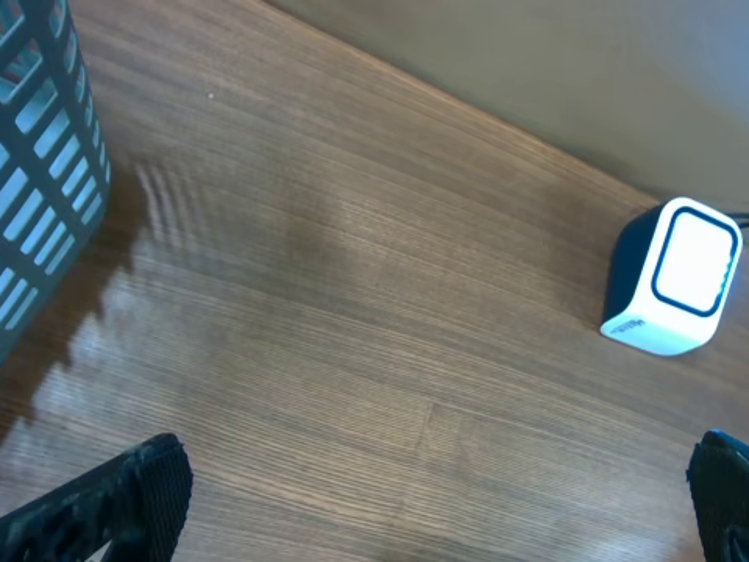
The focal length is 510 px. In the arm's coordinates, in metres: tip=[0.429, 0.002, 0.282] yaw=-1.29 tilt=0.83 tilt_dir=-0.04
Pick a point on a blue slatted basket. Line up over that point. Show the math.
Blue slatted basket: at (13, 174)
Spot straight below the gripper: (307, 451)
Gap right in the image ≈ -0.149 m
Gap up in the image ≈ 0.116 m
Image right, in the arm's axes = (cos(yaw), sin(yaw)) = (cos(-1.29), sin(-1.29)) = (0.277, -0.961)
Image up, in the arm's axes = (-sin(yaw), cos(yaw)) = (0.961, 0.277)
Move = gap right × image right + gap up × image up = -0.149 × (0.277, -0.961) + 0.116 × (0.961, 0.277) = (0.070, 0.175) m
Target = tip + move = (0.429, 0.002) + (0.070, 0.175) = (0.499, 0.177) m
Distance to move = √(0.070² + 0.175²) = 0.188 m
Lined up to begin with (within 0.02 m)? 0.188 ≥ 0.02, so no
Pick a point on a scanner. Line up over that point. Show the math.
Scanner: at (676, 278)
Spot straight below the gripper: (307, 451)
Gap right in the image ≈ 0.284 m
Gap up in the image ≈ 0.140 m
Image right, in the arm's axes = (cos(yaw), sin(yaw)) = (cos(-1.29), sin(-1.29)) = (0.277, -0.961)
Image up, in the arm's axes = (-sin(yaw), cos(yaw)) = (0.961, 0.277)
Move = gap right × image right + gap up × image up = 0.284 × (0.277, -0.961) + 0.140 × (0.961, 0.277) = (0.213, -0.234) m
Target = tip + move = (0.429, 0.002) + (0.213, -0.234) = (0.642, -0.232) m
Distance to move = √(0.213² + (-0.234)²) = 0.316 m
Lined up to begin with (within 0.02 m)? 0.316 ≥ 0.02, so no
